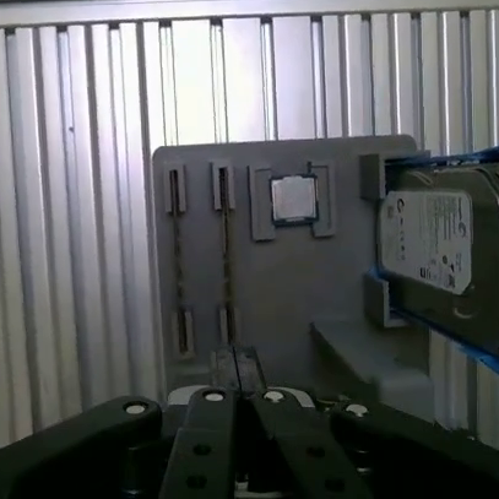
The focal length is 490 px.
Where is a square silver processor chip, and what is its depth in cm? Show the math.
Location: (293, 193)
Edges: (292, 175), (295, 222)
Apparent size = sqrt((295 - 292)**2 + (222 - 175)**2) = 47 px
Real size ~ 3.5 cm
Distance from the camera = focal length * real size / apparent size = 490 * 3.5 / 47 = 36.5 cm
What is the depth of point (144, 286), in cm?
38.3
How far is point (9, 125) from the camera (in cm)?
37.3
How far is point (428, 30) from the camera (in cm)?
37.9
